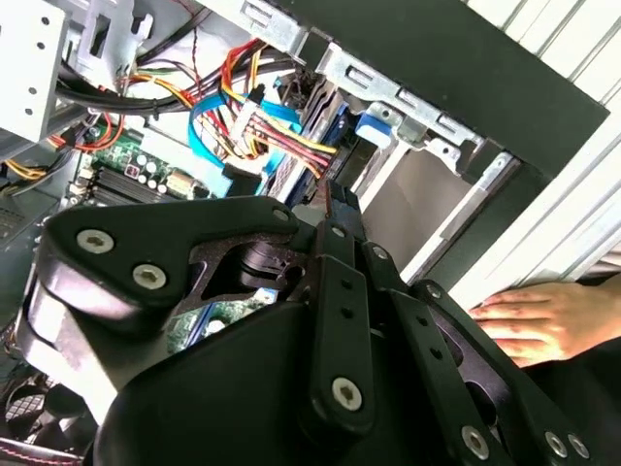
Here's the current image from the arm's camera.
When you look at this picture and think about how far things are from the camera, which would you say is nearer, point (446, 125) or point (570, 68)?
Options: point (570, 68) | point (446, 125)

point (446, 125)

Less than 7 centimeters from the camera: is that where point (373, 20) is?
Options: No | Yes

No

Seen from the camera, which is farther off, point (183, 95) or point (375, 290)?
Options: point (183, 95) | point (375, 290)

point (183, 95)

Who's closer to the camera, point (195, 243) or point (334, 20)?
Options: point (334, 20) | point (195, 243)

point (195, 243)

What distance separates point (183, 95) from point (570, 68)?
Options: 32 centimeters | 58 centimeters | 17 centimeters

32 centimeters

